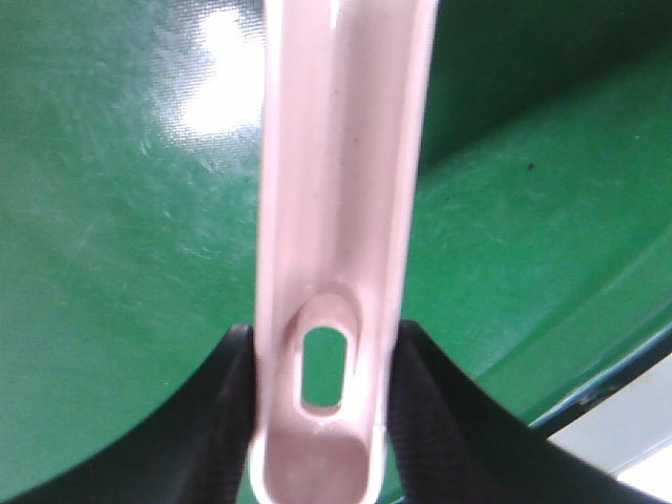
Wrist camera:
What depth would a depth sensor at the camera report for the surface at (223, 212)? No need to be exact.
0.21 m.

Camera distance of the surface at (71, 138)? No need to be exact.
0.19 m.

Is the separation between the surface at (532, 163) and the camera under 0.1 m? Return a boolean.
False

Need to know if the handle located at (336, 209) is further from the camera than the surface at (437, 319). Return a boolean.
False

